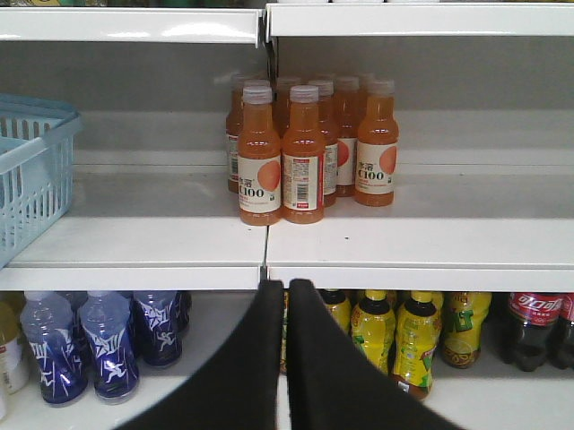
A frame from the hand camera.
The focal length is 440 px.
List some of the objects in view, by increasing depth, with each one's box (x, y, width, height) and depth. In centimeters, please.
orange sauce bottle: [238, 86, 43, 140], 61.4 cm
orange sauce bottle: [283, 85, 42, 139], 61.9 cm
orange sauce bottle: [308, 80, 31, 127], 66.0 cm
dark blue bottle: [21, 292, 66, 114], 66.5 cm
yellow bottle: [392, 291, 47, 109], 67.2 cm
pale yellow bottle: [352, 289, 44, 85], 67.3 cm
dark blue bottle: [80, 291, 59, 113], 67.5 cm
orange sauce bottle: [273, 76, 28, 62], 68.3 cm
orange sauce bottle: [354, 81, 45, 125], 68.3 cm
light blue plastic basket: [0, 94, 82, 175], 69.7 cm
orange sauce bottle: [334, 76, 25, 121], 71.0 cm
yellow bottle: [0, 302, 30, 91], 71.7 cm
orange sauce bottle: [226, 74, 21, 120], 72.8 cm
orange sauce bottle: [357, 73, 18, 51], 73.1 cm
yellow bottle: [442, 292, 49, 76], 74.6 cm
cola bottle: [502, 292, 60, 80], 74.7 cm
cola bottle: [548, 293, 26, 76], 77.1 cm
dark blue bottle: [134, 291, 48, 76], 78.0 cm

